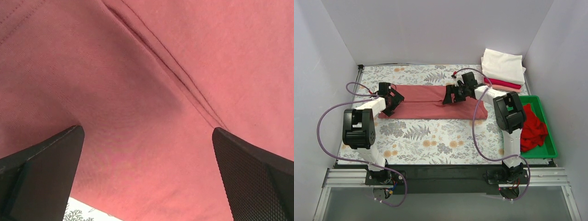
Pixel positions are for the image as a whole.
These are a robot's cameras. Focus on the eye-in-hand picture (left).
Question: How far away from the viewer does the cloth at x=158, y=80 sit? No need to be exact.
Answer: I'd say 163 mm.

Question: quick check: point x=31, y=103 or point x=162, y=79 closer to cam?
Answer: It looks like point x=31, y=103 is nearer.

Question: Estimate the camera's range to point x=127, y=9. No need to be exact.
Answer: Depth: 134 mm.

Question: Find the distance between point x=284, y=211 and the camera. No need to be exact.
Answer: About 70 mm from the camera.

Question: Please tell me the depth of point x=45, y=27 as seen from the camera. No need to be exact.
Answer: Estimated at 121 mm.

